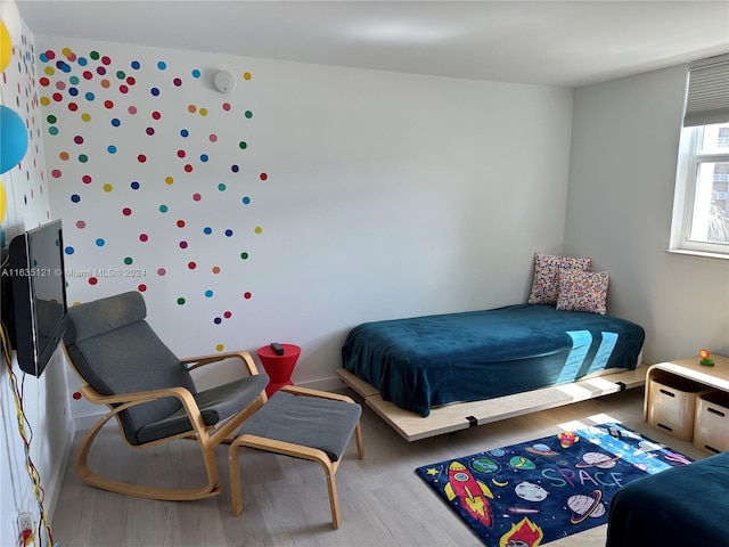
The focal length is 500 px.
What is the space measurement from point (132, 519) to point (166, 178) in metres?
1.99

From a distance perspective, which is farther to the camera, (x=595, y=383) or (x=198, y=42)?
(x=595, y=383)

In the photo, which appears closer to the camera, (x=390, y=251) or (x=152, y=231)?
(x=152, y=231)

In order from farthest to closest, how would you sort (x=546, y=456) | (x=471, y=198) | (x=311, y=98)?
(x=471, y=198) > (x=311, y=98) > (x=546, y=456)

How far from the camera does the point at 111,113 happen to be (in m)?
3.07

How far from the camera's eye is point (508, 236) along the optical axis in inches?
175

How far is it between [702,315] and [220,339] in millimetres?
3422

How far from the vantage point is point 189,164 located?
3281 mm

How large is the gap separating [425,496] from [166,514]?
1.29 metres

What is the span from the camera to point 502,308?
4.41 meters

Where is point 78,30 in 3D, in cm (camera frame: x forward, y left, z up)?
(278, 160, 136)

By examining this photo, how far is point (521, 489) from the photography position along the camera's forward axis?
2619 mm

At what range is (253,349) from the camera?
11.8 feet

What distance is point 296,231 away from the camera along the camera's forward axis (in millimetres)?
3619

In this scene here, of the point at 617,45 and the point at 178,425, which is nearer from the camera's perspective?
the point at 178,425

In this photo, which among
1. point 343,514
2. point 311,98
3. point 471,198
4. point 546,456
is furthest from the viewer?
point 471,198

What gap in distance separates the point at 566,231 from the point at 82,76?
4.03 m

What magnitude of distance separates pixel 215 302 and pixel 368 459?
1476 mm

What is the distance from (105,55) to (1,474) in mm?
2413

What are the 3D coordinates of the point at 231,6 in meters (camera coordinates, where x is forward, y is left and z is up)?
(2.43, 0.65, 1.30)

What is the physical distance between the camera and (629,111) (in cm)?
398

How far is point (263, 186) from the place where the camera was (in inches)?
137

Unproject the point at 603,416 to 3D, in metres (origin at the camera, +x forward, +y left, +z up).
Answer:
(3.49, -1.67, -1.00)
